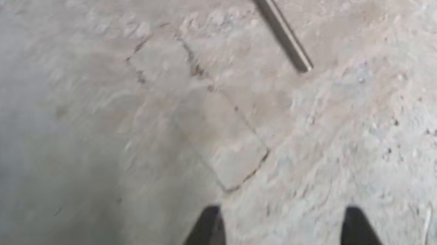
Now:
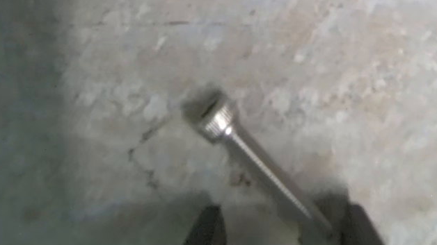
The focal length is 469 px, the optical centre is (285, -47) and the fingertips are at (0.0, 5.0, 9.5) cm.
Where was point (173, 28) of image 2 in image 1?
out of view
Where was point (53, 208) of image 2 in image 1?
[76, 105]
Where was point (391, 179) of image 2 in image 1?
[287, 60]
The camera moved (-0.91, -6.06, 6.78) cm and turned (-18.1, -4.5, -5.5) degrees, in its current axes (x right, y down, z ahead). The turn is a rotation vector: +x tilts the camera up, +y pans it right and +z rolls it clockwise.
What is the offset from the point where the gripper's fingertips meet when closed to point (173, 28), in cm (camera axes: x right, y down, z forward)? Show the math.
Same point in image 1: out of view, so can't triangulate
Depth by eye ≈ 9.3 cm
Right of the camera = (x - centre x) * depth / focal length = (173 - 285) * 9.3 / 469 = -2.2 cm
Down from the camera = (y - centre y) * depth / focal length = (28 - (-47)) * 9.3 / 469 = 1.5 cm
Offset = (right, down, depth) - fingertips = (-2.2, 1.5, 9.3) - (0.0, 5.0, 9.5) = (-2.2, -3.5, -0.2) cm
Is that point where the fingertips would close? no
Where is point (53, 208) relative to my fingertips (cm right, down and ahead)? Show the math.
Same point in image 1: (76, 105)
Lens distortion: small
Without the rotation = (76, 105) rotated by (18.1, 4.5, 5.5) degrees = (121, -67)
Disparity in y = -67 - 208 = -275 px
Pixels from centre = -67 - (-47) = -20 px
Depth = (focal length * move down - pixels from centre * move ahead) / disparity = (469 * (-6.06) - (-20) * 6.78) / (-275) = (-2842.14 - (-135.6)) / (-275) = -2706.54 / (-275) = 9.8 cm
Right of the camera ≈ -4.9 cm
Down from the camera ≈ 5.0 cm
Offset = (right, down, depth) - fingertips = (-4.9, 5.0, 9.8) - (0.0, 5.0, 9.5) = (-4.9, 0.0, 0.3) cm
Is that point where the fingertips would close? maybe
